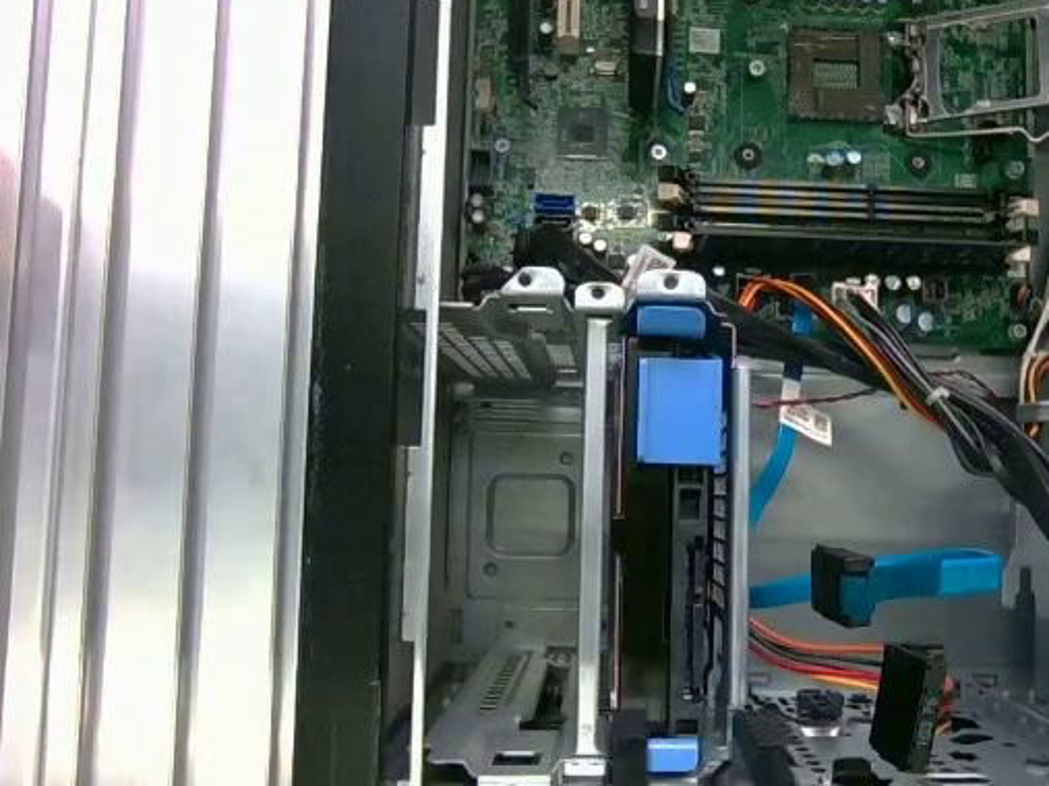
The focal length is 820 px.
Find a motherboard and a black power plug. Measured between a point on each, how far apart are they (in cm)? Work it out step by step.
Motherboard: at (812, 94), depth ≈ 35.5 cm
Black power plug: at (909, 702), depth ≈ 17.9 cm
Difference in the image plane ≈ 20.7 cm
Depth difference = 35.5 - 17.9 = 17.6 cm
Straight-line distance = √(difference in the image plane² + depth difference²) = √(20.7² + 17.6²) = 27.2 cm
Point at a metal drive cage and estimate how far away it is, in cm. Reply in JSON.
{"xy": [512, 524], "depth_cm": 35.2}
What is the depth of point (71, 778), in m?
0.337
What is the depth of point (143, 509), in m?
0.348
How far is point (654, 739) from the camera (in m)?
0.196
